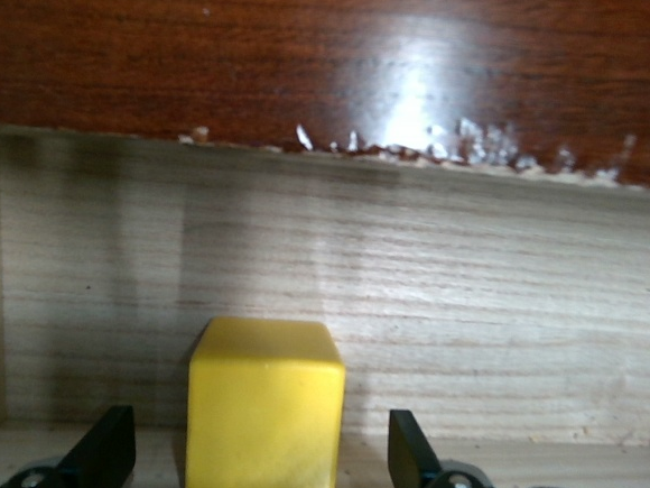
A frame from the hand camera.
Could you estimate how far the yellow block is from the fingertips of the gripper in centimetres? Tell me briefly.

Estimated at 3.6 centimeters.

